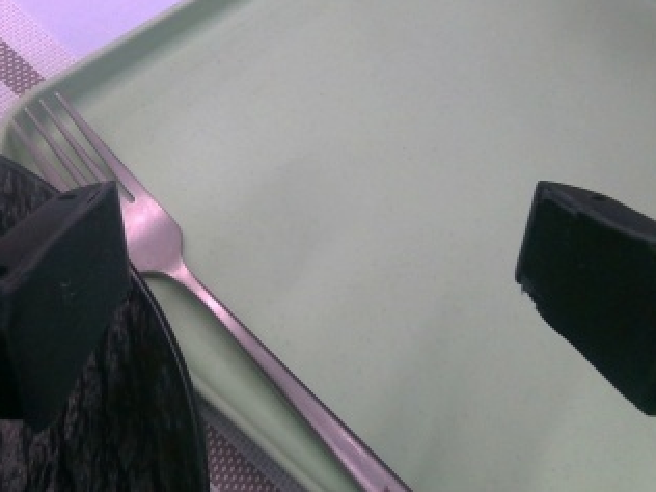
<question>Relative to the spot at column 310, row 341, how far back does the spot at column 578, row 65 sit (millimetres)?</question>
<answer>By about 103 mm.</answer>
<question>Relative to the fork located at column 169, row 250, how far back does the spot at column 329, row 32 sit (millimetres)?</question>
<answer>By about 61 mm.</answer>
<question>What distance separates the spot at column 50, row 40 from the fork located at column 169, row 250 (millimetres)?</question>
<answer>Best guess: 95 mm.</answer>
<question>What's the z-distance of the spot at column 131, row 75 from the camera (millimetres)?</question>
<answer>163 mm.</answer>
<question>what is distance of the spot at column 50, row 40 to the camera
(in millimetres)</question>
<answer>That's 161 mm.</answer>
